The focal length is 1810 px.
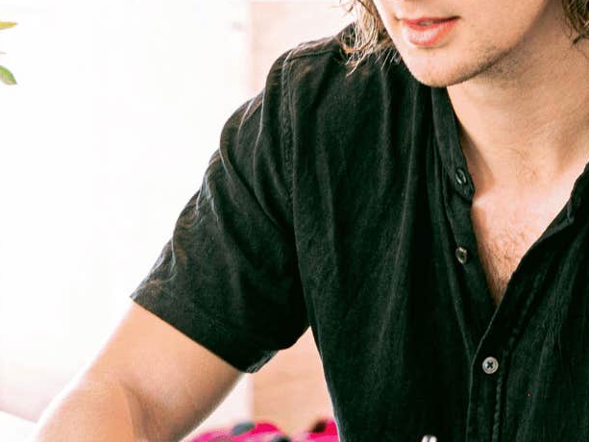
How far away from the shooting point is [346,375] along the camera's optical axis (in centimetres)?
161

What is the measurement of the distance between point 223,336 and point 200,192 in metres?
0.17

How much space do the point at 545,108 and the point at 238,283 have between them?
1.08 feet

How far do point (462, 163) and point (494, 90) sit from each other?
0.07 meters

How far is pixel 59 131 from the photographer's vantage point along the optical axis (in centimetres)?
388

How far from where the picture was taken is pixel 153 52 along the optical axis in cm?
384

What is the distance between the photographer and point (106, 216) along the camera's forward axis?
3858mm

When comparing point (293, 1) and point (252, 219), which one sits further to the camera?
point (293, 1)

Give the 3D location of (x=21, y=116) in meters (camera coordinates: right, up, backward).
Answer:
(-0.58, 0.22, -3.93)

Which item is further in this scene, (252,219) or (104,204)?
(104,204)

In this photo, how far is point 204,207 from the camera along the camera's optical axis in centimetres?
175

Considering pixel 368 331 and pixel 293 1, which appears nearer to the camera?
pixel 368 331

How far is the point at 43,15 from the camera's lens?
3851 mm

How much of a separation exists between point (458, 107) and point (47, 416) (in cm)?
45

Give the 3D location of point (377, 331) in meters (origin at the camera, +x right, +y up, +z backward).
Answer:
(0.07, -0.10, -1.60)

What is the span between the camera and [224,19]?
3.88 metres

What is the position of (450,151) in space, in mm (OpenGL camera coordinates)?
(139, 62, -1605)

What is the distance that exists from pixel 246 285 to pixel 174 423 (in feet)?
0.47

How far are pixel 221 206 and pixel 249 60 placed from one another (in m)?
2.23

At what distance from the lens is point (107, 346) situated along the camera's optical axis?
1684 millimetres

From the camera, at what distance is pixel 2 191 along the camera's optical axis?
13.2 ft
